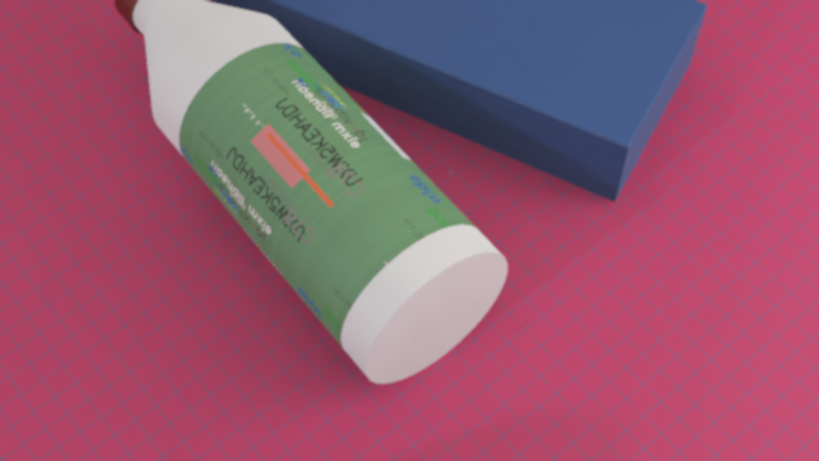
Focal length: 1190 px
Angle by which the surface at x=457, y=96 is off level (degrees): 90
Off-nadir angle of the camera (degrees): 33
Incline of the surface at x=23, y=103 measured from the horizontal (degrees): 0
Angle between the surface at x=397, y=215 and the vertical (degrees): 85
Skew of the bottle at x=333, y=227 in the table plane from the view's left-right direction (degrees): 52
